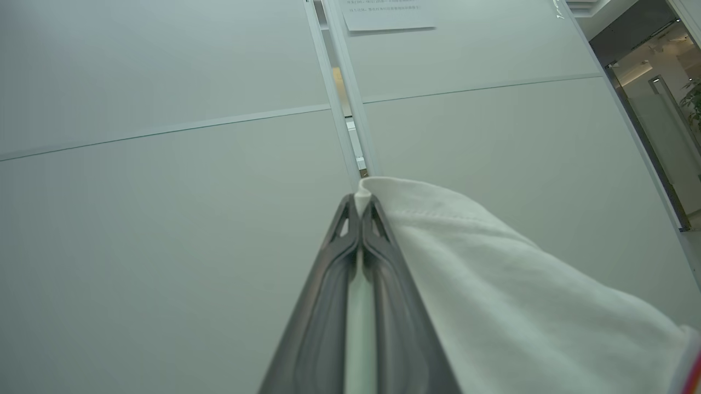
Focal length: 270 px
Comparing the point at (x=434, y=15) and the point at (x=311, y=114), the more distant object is the point at (x=434, y=15).
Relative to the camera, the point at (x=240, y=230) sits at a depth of 62.5cm.
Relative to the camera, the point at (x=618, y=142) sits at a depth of 85.2cm.
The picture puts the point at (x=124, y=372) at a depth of 51.4cm.
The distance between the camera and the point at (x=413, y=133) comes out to 74.8cm.
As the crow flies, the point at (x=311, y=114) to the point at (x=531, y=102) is 69.4cm.
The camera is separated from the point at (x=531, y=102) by 84.0cm.
